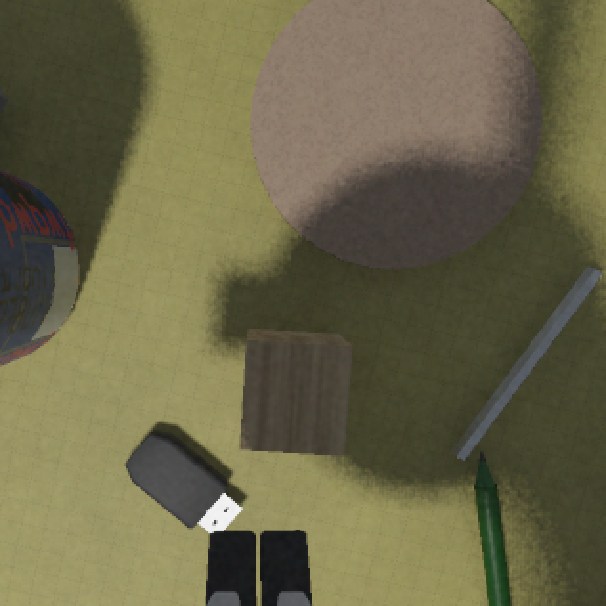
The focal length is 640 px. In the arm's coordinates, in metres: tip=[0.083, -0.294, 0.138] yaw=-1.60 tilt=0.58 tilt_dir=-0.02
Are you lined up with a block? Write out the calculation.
Block: at (295, 392)
Where the gripper would land: (258, 444)
Gap right in the image: about 0.012 m
Gap up in the image: about 0.015 m
Image right, in the arm's axes = (cos(yaw), sin(yaw)) = (cos(-1.60), sin(-1.60)) = (-0.029, -1.000)
Image up, in the arm's axes = (-sin(yaw), cos(yaw)) = (1.000, -0.029)
Move = gap right * image right + gap up * image up = 0.012 * (-0.029, -1.000) + 0.015 * (1.000, -0.029) = (0.015, -0.012) m
New position = tip + move = (0.083, -0.294) + (0.015, -0.012) = (0.098, -0.306) m
Distance to move = sqrt(0.015^2 + (-0.012)^2) = 0.019 m
Lined up (within 0.02 m)? 0.019 < 0.02, so yes
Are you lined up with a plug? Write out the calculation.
Plug: at (182, 482)
Where the gripper would land: (258, 444)
Gap right in the image: about -0.026 m
Gap up in the image: about -0.021 m
Image right, in the arm's axes = (cos(yaw), sin(yaw)) = (cos(-1.60), sin(-1.60)) = (-0.029, -1.000)
Image up, in the arm's axes = (-sin(yaw), cos(yaw)) = (1.000, -0.029)
Move = gap right * image right + gap up * image up = -0.026 * (-0.029, -1.000) + (-0.021) * (1.000, -0.029) = (-0.020, 0.027) m
New position = tip + move = (0.083, -0.294) + (-0.020, 0.027) = (0.063, -0.267) m
Distance to move = sqrt((-0.020)^2 + 0.027^2) = 0.034 m
Lined up (within 0.02 m)? 0.034 >= 0.02, so no
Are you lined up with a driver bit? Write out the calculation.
Driver bit: at (526, 362)
Where the gripper would land: (258, 444)
Gap right in the image: about 0.091 m
Gap up in the image: about 0.020 m
Image right, in the arm's axes = (cos(yaw), sin(yaw)) = (cos(-1.60), sin(-1.60)) = (-0.029, -1.000)
Image up, in the arm's axes = (-sin(yaw), cos(yaw)) = (1.000, -0.029)
Move = gap right * image right + gap up * image up = 0.091 * (-0.029, -1.000) + 0.020 * (1.000, -0.029) = (0.017, -0.092) m
New position = tip + move = (0.083, -0.294) + (0.017, -0.092) = (0.100, -0.386) m
Distance to move = sqrt(0.017^2 + (-0.092)^2) = 0.094 m
Lined up (within 0.02 m)? 0.094 >= 0.02, so no
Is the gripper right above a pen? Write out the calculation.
Pen: at (496, 578)
Where the gripper would land: (258, 444)
Gap right in the image: about 0.082 m
Gap up in the image: about -0.056 m
Image right, in the arm's axes = (cos(yaw), sin(yaw)) = (cos(-1.60), sin(-1.60)) = (-0.029, -1.000)
Image up, in the arm's axes = (-sin(yaw), cos(yaw)) = (1.000, -0.029)
Move = gap right * image right + gap up * image up = 0.082 * (-0.029, -1.000) + (-0.056) * (1.000, -0.029) = (-0.058, -0.080) m
New position = tip + move = (0.083, -0.294) + (-0.058, -0.080) = (0.025, -0.374) m
Distance to move = sqrt((-0.058)^2 + (-0.080)^2) = 0.099 m
Lined up (within 0.02 m)? 0.099 >= 0.02, so no
